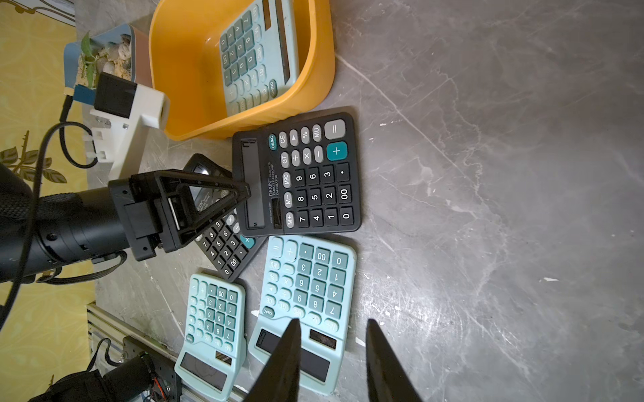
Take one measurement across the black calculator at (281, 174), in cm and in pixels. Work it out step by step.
True size ≈ 15.1 cm
Edges: (233, 178), (358, 170)
Size in the image = √((358 − 233)² + (178 − 170)²) = 125 px
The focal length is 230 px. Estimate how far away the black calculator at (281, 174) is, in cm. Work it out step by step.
Depth = focal length × true size / size in the image = 230 × 15.1 / 125 = 27.8 cm
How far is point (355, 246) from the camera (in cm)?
26.0
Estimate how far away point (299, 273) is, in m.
0.273
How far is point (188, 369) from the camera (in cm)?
35.3
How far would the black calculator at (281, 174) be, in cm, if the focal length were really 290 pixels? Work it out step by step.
Depth = focal length × true size / size in the image = 290 × 15.1 / 125 = 35.0 cm
